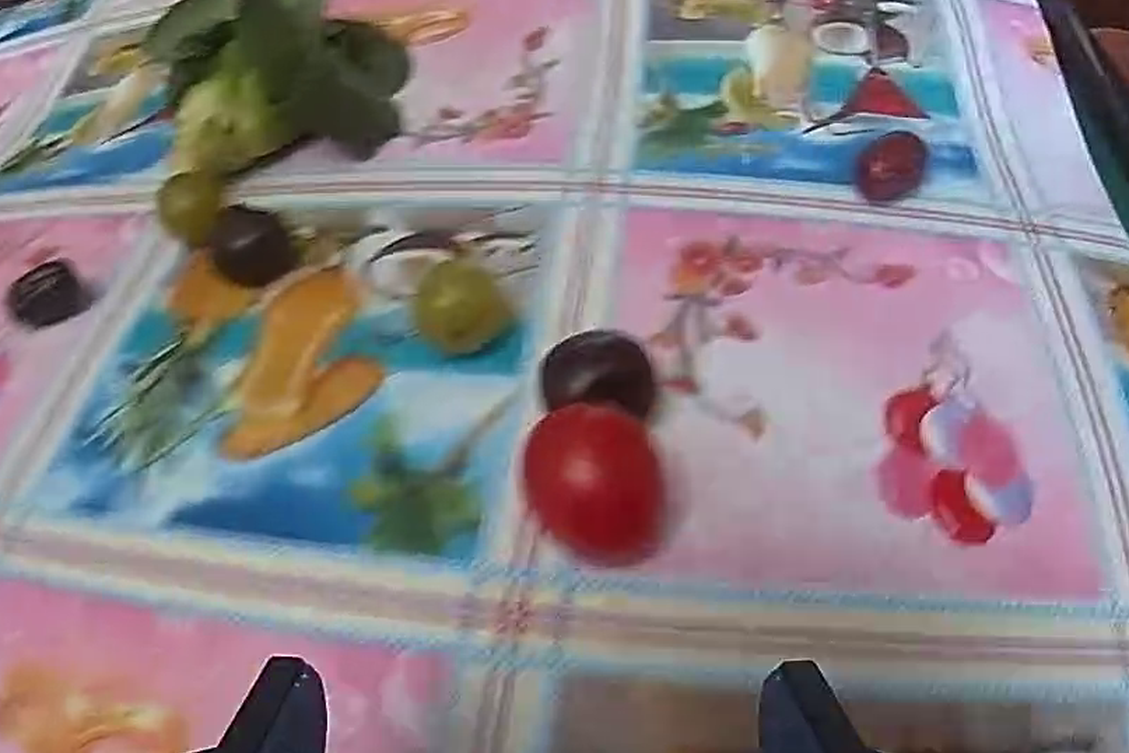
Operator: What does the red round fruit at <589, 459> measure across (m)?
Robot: 0.028 m
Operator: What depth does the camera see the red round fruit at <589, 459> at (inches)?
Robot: 6.6 in
